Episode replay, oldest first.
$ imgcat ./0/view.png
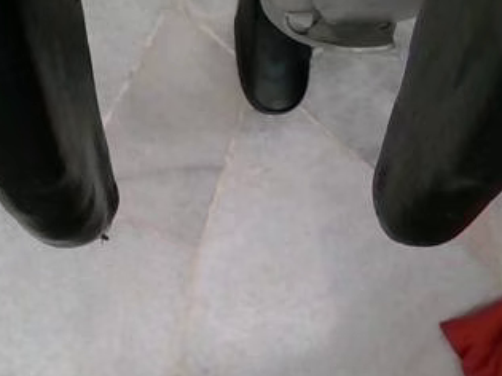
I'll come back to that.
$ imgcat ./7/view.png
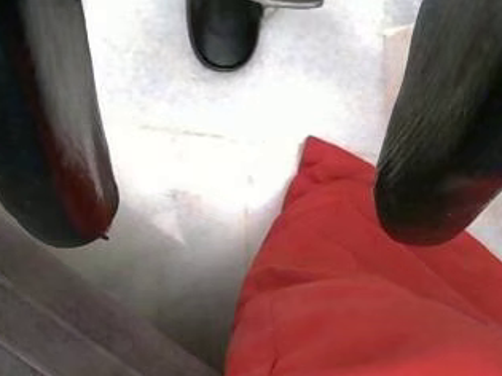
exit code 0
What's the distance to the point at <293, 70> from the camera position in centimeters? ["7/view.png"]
65.2

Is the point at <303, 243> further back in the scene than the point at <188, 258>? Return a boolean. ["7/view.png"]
false

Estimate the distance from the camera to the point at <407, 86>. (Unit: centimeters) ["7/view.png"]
9.1

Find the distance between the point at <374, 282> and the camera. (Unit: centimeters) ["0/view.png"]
65.8

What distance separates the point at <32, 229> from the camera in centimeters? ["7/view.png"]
9.0

